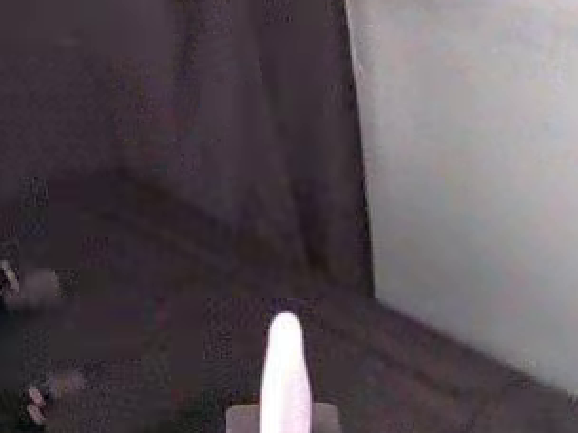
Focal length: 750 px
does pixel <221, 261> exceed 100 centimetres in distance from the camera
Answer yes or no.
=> No.
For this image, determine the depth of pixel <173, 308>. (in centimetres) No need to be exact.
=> About 64 centimetres.
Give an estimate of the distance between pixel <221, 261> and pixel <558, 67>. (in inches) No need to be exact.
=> About 15 inches.
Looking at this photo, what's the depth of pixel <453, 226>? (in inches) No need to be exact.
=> About 37 inches.
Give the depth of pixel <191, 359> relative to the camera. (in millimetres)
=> About 581 millimetres.
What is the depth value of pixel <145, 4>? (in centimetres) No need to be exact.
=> About 86 centimetres.
